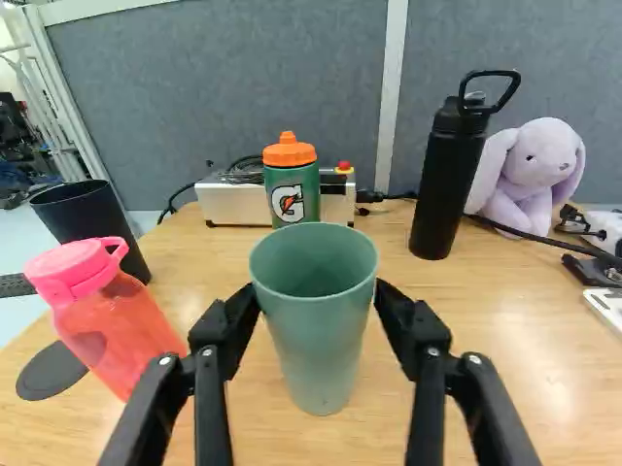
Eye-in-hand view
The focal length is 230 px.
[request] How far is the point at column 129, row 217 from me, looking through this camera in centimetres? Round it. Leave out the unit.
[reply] 74
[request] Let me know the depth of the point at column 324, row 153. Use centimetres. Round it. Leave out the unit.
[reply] 63
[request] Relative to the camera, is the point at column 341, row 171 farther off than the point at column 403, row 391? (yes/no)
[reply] yes
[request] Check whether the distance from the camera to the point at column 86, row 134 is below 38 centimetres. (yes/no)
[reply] no
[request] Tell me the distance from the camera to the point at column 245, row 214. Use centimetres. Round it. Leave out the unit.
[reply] 51
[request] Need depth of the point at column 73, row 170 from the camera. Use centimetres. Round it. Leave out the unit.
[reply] 238
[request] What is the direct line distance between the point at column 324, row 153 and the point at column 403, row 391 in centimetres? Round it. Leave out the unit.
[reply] 56
